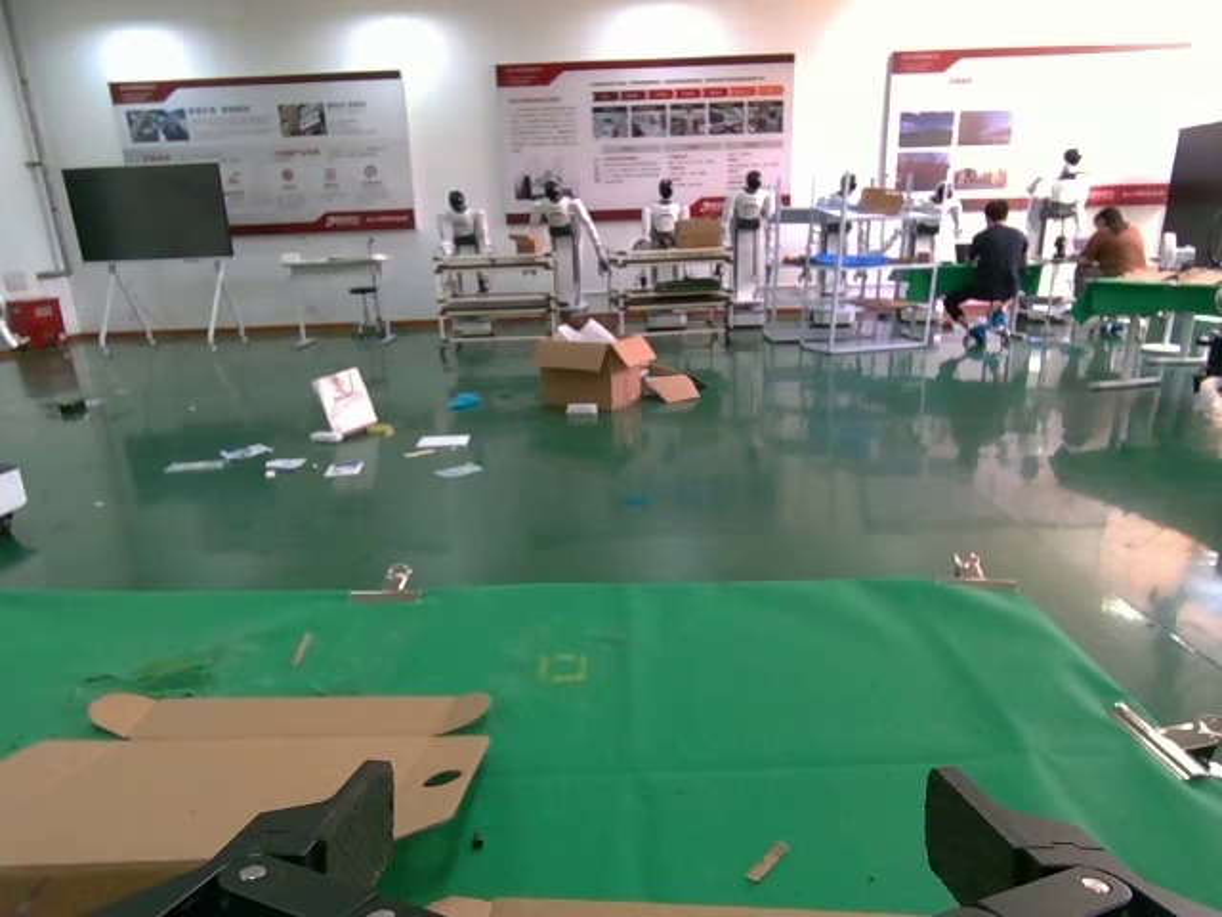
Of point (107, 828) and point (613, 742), point (613, 742) is lower.
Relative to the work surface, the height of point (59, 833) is 1.7 inches.
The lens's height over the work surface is 13.7 inches.
